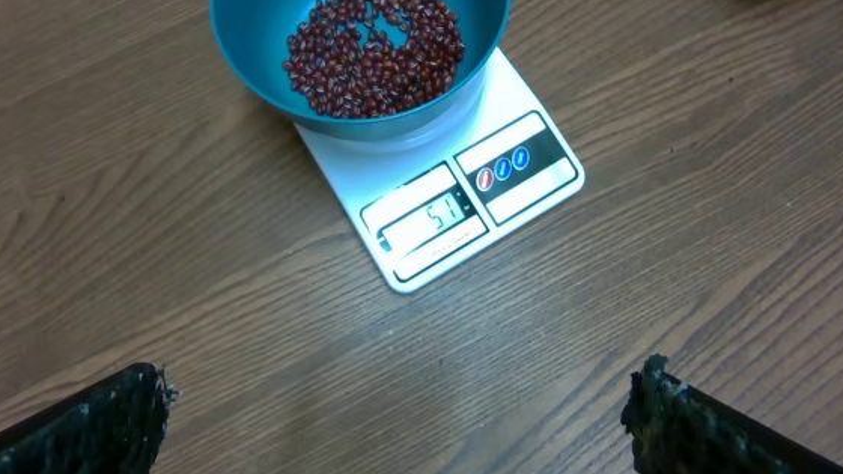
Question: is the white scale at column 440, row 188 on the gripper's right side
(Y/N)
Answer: Y.

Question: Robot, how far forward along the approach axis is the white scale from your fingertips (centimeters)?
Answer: 23.0 centimeters from the fingertips.

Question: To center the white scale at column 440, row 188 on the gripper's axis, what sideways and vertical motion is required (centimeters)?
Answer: It's 2.4 centimeters right and 5.2 centimeters down.

